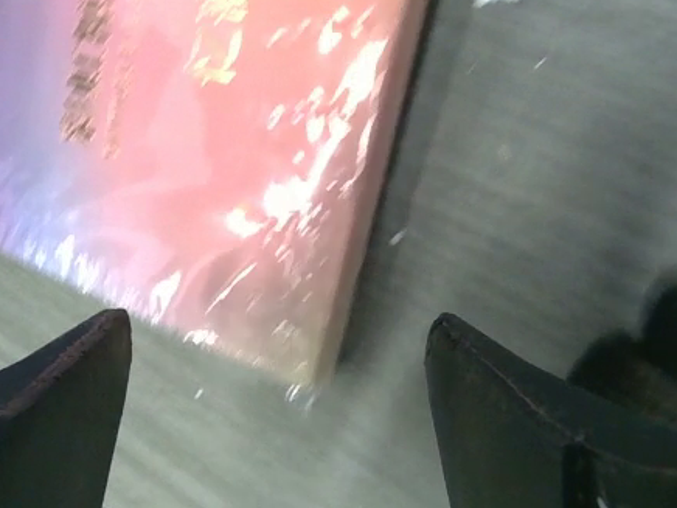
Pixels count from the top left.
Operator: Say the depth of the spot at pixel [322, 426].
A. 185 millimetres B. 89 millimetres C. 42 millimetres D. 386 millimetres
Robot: A. 185 millimetres
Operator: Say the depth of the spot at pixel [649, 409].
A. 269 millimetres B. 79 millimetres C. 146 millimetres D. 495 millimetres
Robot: C. 146 millimetres
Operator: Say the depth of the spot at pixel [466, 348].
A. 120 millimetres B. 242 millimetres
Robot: A. 120 millimetres
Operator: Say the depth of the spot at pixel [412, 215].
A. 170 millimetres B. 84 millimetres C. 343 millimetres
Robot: A. 170 millimetres
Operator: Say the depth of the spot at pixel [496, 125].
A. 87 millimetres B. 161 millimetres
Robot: B. 161 millimetres
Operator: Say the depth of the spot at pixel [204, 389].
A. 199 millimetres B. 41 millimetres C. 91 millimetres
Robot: A. 199 millimetres
